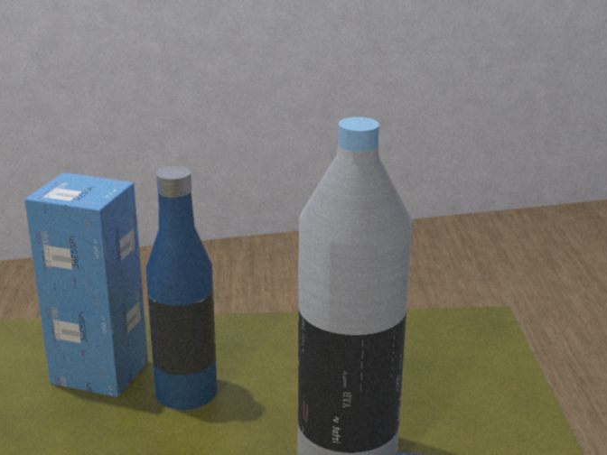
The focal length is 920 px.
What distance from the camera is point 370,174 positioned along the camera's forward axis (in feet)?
2.230

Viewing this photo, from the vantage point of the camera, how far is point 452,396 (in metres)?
0.896

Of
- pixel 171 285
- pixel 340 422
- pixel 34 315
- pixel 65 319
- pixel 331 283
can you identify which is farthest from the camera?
pixel 34 315

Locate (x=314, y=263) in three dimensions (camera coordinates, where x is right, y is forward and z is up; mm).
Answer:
(9, 698, -27)

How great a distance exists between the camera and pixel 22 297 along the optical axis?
2819 mm

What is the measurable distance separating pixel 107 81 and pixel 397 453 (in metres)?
2.283

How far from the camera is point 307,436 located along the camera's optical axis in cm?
77.5

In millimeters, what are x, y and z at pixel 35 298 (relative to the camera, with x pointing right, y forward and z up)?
(-810, 2815, -215)

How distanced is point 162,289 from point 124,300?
0.072 metres

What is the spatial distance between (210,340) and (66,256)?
15.1 centimetres

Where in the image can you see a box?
[88, 282]

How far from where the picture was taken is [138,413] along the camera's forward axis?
2.862 ft

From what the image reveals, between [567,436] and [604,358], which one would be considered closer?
[567,436]

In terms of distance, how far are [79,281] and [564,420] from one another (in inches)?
18.54

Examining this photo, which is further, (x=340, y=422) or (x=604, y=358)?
(x=604, y=358)

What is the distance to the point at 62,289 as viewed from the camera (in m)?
0.857

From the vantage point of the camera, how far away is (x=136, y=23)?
280.7 cm

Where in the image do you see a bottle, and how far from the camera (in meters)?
(352, 302), 0.697 meters

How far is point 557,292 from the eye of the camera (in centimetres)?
286.0
